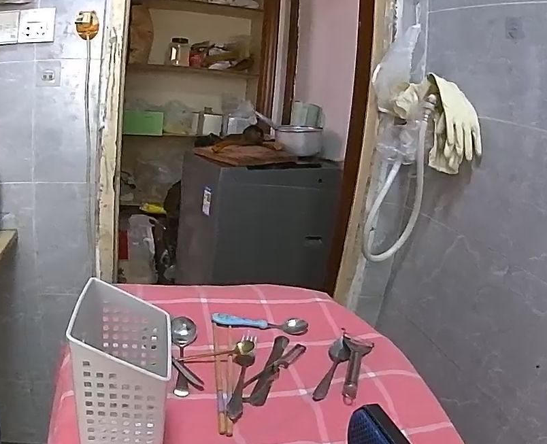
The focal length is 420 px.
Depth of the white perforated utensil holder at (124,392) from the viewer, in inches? The camera is 10.7 in from the white perforated utensil holder at (124,392).
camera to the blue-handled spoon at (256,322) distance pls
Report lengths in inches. I'd say 25.0 in.
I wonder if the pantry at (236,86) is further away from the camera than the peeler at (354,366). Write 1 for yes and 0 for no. 1
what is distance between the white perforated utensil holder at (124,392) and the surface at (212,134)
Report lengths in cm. I get 201.0 cm.
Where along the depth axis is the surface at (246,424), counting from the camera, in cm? Its depth is about 42.4 cm.
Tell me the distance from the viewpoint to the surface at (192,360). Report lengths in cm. About 53.4 cm from the camera.
